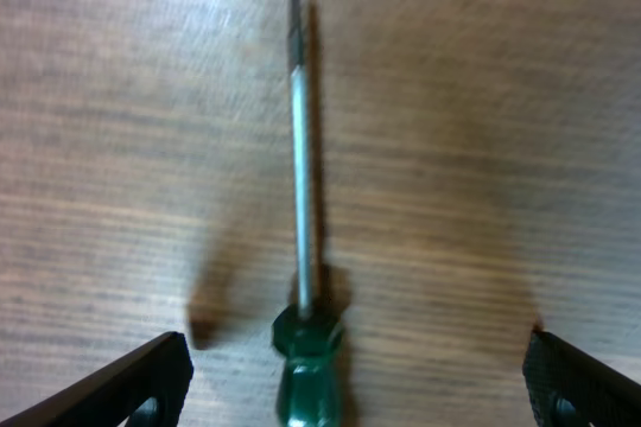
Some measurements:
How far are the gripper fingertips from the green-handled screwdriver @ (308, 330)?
1.6 cm

